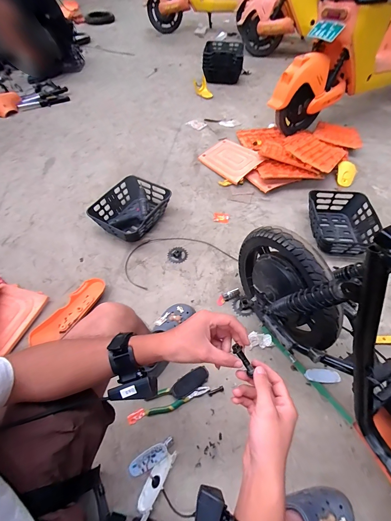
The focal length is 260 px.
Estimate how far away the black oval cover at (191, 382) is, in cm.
79.9
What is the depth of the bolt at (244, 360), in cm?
38.2
